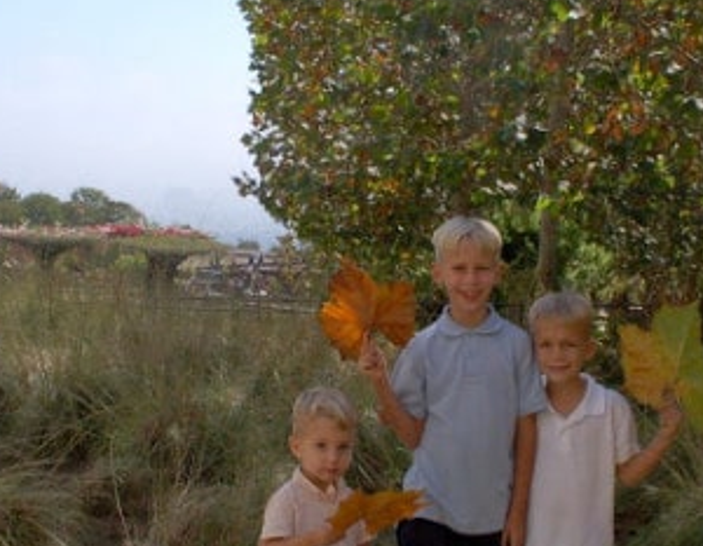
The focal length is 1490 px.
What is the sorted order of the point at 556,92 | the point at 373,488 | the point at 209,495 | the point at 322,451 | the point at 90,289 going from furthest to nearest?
the point at 90,289
the point at 556,92
the point at 373,488
the point at 209,495
the point at 322,451

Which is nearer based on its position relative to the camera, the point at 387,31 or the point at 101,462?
the point at 101,462

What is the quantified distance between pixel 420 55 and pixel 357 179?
2040mm

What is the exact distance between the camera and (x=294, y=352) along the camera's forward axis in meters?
9.01

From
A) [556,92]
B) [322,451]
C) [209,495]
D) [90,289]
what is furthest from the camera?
[90,289]

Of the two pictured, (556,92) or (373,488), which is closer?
(373,488)

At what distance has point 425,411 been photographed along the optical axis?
413 centimetres

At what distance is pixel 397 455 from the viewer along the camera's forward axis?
732 cm

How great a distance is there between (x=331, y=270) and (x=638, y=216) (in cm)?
284

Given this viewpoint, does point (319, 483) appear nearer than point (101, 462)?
Yes

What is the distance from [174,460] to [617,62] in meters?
4.31

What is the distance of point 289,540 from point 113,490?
349cm

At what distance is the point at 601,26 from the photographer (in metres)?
9.02

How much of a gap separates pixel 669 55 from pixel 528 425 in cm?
518

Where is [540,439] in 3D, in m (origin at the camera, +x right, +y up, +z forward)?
(0.51, -0.46, 4.09)

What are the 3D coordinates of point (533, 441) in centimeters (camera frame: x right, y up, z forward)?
(49, -46, 408)

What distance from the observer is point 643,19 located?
875 cm

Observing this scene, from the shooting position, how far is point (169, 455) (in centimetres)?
744

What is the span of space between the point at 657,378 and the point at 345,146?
9454 mm

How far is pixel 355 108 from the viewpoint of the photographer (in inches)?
495

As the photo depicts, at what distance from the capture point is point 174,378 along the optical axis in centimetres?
823

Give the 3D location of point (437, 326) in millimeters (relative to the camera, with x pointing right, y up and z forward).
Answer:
(237, -150, 4158)

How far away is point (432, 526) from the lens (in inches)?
159
